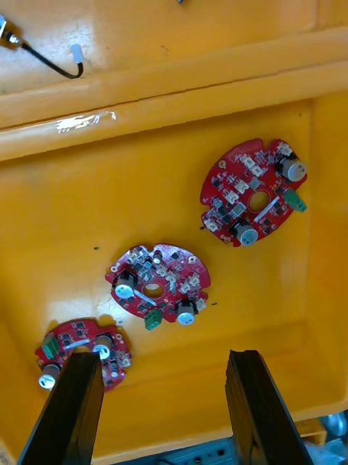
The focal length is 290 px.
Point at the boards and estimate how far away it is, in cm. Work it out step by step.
Pixel: (160, 280)
Edge pixels: (125, 253), (197, 314)
Size in the image = sqrt((197 - 125)^2 + (314 - 253)^2) = 94 px
Real size ≈ 8.8 cm
Depth = focal length * real size / size in the image = 290 * 8.8 / 94 = 27.1 cm
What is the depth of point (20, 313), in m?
0.268
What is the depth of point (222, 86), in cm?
14.8
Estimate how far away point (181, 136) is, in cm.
21.7
